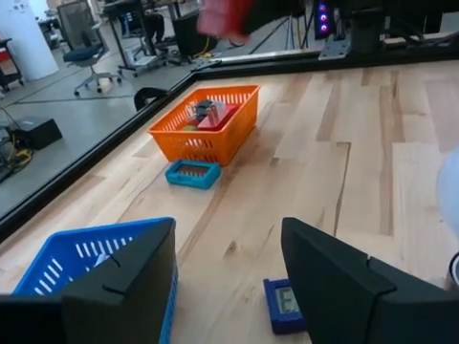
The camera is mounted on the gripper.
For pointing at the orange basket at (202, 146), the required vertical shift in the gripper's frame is down.
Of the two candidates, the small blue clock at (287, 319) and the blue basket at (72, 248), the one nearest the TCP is the small blue clock.
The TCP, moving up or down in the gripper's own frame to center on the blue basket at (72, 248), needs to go 9 cm down.
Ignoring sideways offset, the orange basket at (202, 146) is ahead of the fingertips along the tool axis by 28 cm.
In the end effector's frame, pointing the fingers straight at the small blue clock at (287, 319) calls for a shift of 5 cm right and 10 cm down.
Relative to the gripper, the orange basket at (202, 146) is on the left.
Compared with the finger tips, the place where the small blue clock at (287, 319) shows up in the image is lower.
